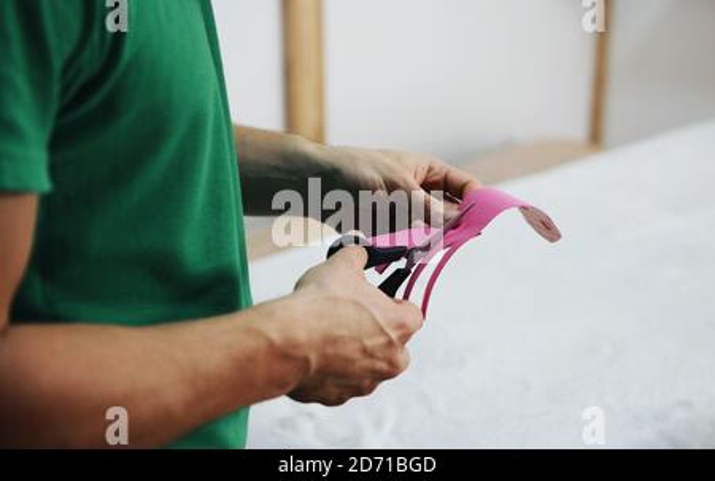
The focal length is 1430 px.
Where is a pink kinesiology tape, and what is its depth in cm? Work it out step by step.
Location: (464, 234)
Opposite edges: (377, 269), (534, 207)
Size in the image = √((534 - 377)² + (269 - 207)²) = 169 px
Actual size ≈ 16.1 cm
Distance from the camera = focal length × actual size / size in the image = 1430 × 16.1 / 169 = 136.2 cm
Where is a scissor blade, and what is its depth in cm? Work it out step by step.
Location: (434, 238)
Opposite edges: (407, 264), (472, 203)
Size in the image = √((472 - 407)² + (264 - 203)²) = 89 px
Actual size ≈ 8.1 cm
Distance from the camera = focal length × actual size / size in the image = 1430 × 8.1 / 89 = 130.1 cm
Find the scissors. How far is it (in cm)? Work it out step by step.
Location: (398, 253)
Opposite edges: (328, 257), (472, 207)
Size in the image = √((472 - 328)² + (257 - 207)²) = 152 px
Actual size ≈ 13.9 cm
Distance from the camera = focal length × actual size / size in the image = 1430 × 13.9 / 152 = 130.8 cm
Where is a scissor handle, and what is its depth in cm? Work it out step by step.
Location: (371, 251)
Opposite edges: (332, 243), (404, 257)
Size in the image = √((404 - 332)² + (257 - 243)²) = 73 px
Actual size ≈ 6.6 cm
Distance from the camera = focal length × actual size / size in the image = 1430 × 6.6 / 73 = 129.3 cm
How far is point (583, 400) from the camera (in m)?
1.600
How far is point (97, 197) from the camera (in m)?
1.078
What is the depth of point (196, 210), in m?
1.156
